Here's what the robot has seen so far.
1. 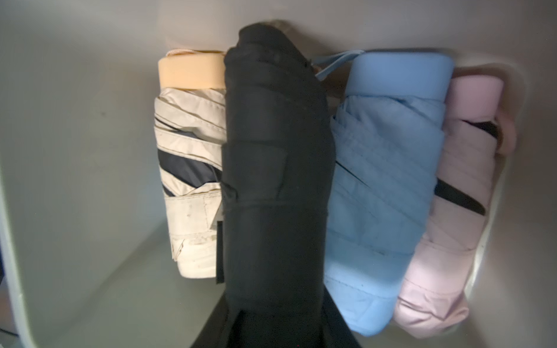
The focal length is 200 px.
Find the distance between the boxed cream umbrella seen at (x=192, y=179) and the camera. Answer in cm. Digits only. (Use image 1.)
14.0

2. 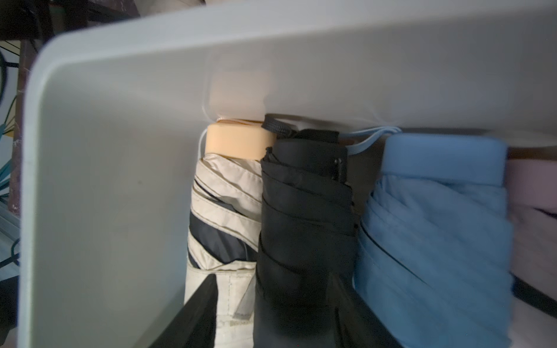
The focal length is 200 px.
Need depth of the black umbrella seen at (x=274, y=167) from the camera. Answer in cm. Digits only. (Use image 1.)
6.5

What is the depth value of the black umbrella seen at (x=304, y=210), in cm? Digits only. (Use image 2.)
10.4

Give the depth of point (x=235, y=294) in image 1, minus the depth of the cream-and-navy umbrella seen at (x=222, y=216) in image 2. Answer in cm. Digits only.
-6.9

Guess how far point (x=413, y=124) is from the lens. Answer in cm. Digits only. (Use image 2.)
11.2

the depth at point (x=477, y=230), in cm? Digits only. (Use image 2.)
9.6

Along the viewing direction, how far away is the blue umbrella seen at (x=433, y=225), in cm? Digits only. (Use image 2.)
10.2

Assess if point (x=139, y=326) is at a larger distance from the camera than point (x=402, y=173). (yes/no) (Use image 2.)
yes

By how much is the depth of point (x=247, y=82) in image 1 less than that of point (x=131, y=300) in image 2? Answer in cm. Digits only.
7.2

